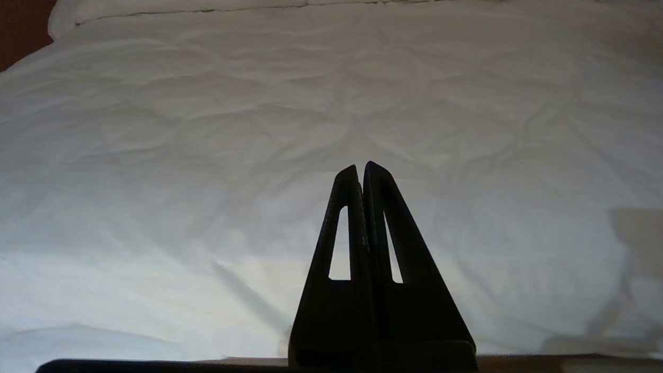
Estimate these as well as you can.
[request] how far away is point (534, 217) from the camera in this shot
[reply] Point (534, 217) sits about 17.5 inches away.
[request] how far away is point (53, 99) from the camera in this shot
[reply] Point (53, 99) sits about 26.4 inches away.
[request] how far away is point (171, 193) from the camera in this shot
[reply] Point (171, 193) sits about 18.9 inches away.
[request] how far away is point (496, 327) from the camera in this shot
[reply] Point (496, 327) sits about 18.8 inches away.
[request] how far away is point (248, 72) from the camera in this shot
[reply] Point (248, 72) sits about 29.6 inches away.
